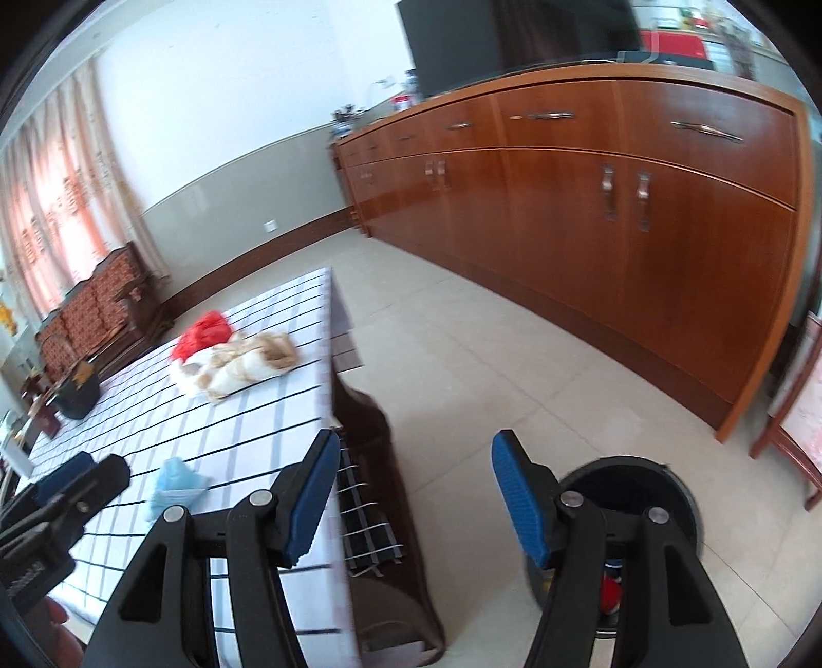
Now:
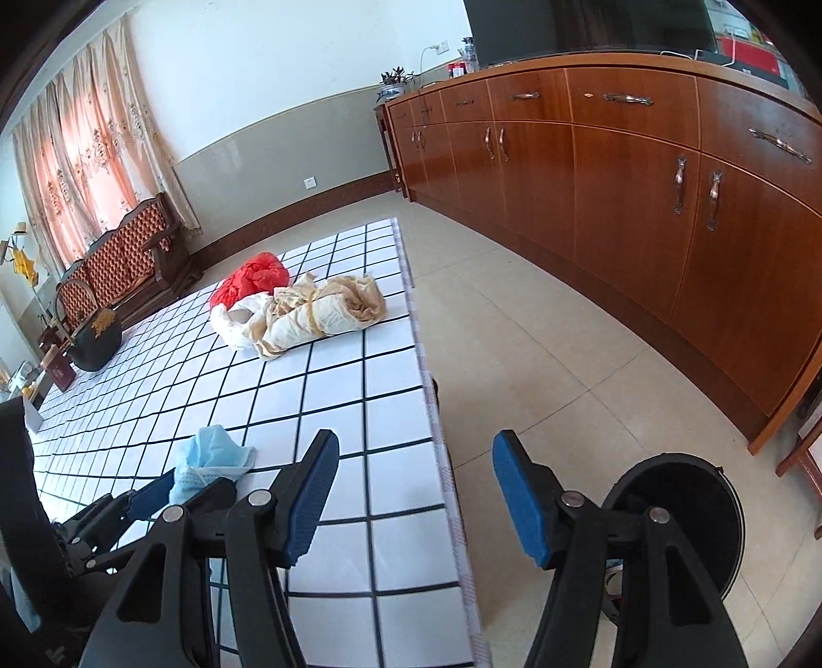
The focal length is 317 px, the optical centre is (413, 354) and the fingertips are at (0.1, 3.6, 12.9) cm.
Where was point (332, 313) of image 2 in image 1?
[256, 364]
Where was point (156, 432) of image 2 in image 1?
[134, 468]
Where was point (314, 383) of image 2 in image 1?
[247, 420]
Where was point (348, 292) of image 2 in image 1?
[267, 345]
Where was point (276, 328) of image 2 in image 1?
[217, 378]
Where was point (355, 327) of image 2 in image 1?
[275, 374]
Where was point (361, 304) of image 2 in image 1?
[280, 354]
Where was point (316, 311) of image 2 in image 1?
[245, 363]
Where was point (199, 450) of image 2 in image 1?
[164, 477]
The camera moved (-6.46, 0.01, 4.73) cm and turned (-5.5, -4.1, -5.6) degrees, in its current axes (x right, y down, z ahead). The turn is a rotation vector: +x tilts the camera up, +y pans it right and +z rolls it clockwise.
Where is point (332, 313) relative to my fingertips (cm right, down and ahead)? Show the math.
Match in image 1: (256, 364)
Lens distortion: too large to triangulate
Depth ≈ 22.4 cm
Right of the camera ≈ -5.9 cm
Down from the camera ≈ -3.0 cm
Offset = (right, down, depth) - fingertips = (-5.9, -3.0, 22.4) - (0.1, 3.6, 12.9) = (-6.0, -6.6, 9.5) cm
If I closed now, would that point be between the fingertips? no
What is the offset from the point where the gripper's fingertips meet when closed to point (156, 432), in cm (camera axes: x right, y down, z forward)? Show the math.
Match in image 1: (134, 468)
Lens distortion: too large to triangulate
Depth ≈ 22.2 cm
Right of the camera ≈ -24.6 cm
Down from the camera ≈ 7.5 cm
Offset = (right, down, depth) - fingertips = (-24.6, 7.5, 22.2) - (0.1, 3.6, 12.9) = (-24.7, 3.9, 9.3) cm
If I closed now, would that point be between the fingertips? no
